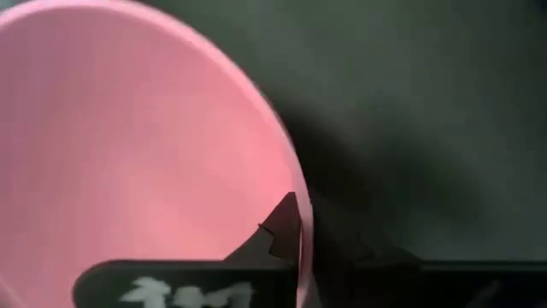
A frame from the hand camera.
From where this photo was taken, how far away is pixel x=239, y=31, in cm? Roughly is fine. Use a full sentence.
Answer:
From the viewpoint of this photo, pixel x=239, y=31 is 19 cm away.
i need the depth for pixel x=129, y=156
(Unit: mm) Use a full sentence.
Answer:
Looking through the camera, pixel x=129, y=156 is about 146 mm away.
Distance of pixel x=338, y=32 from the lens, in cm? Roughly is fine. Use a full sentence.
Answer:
From the viewpoint of this photo, pixel x=338, y=32 is 17 cm away.
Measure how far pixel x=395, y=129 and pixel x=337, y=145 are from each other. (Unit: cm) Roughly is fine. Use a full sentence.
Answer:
Measured point to point, pixel x=395, y=129 and pixel x=337, y=145 are 3 cm apart.
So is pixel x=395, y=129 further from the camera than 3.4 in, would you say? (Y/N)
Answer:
Y
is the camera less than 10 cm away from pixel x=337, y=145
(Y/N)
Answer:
N
